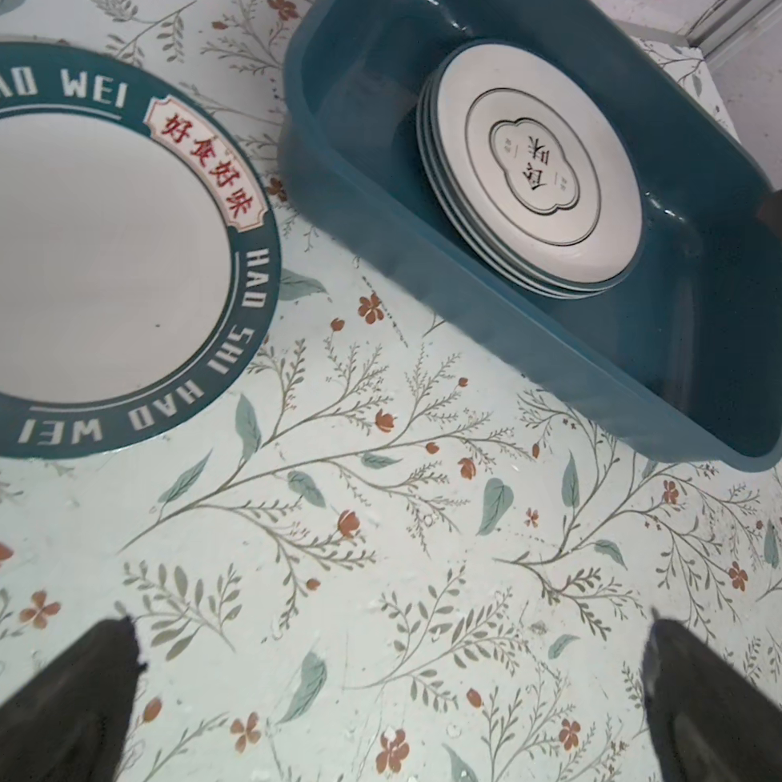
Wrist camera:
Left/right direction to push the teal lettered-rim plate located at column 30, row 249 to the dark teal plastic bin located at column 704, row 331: right.
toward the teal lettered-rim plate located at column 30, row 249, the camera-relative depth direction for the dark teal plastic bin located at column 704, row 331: closer
